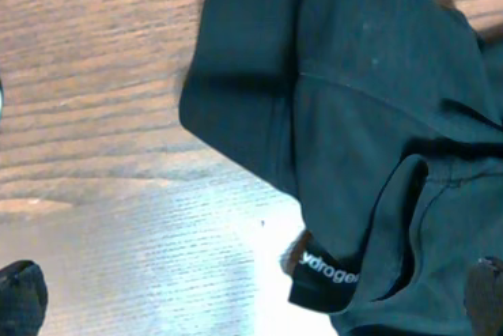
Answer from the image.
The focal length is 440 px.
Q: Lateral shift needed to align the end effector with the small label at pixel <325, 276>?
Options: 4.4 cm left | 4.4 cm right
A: 4.4 cm right
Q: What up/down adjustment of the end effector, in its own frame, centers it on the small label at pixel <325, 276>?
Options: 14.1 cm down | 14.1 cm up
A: 14.1 cm down
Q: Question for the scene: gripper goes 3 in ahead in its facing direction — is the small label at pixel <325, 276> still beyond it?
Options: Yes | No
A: Yes
